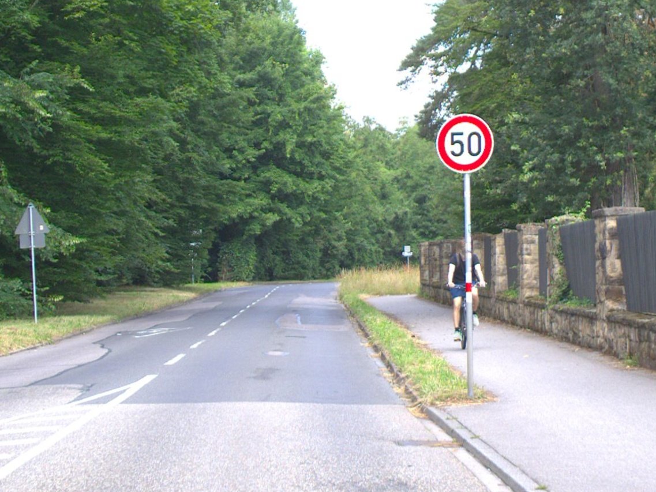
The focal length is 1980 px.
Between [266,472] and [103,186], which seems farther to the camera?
[103,186]

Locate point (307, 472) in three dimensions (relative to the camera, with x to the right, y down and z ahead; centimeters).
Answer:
(-14, 152, 1338)

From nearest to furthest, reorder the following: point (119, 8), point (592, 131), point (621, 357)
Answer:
point (621, 357)
point (592, 131)
point (119, 8)

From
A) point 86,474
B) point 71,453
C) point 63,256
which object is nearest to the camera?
point 86,474

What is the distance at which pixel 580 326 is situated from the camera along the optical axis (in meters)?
32.6

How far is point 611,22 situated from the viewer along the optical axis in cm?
4326

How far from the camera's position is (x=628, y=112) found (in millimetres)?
47068

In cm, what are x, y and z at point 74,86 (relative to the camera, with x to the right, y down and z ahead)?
(-656, -410, 5099)

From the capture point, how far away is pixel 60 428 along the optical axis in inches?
675

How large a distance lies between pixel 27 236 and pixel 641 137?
1616 cm

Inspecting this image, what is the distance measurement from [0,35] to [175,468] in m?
43.7

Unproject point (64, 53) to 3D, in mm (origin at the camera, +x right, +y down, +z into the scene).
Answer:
(-7555, -5496, 56627)

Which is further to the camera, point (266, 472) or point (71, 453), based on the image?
point (71, 453)

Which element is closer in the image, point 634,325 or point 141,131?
point 634,325

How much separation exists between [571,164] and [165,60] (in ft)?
44.7

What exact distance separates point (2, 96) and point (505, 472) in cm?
3638

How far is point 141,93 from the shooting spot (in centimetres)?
6238

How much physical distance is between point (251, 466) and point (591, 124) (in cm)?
3316

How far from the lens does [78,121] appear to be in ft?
170

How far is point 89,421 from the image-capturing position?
1773cm

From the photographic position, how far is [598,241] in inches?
1254

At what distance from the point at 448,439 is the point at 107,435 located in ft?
9.24

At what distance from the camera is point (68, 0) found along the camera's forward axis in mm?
61217
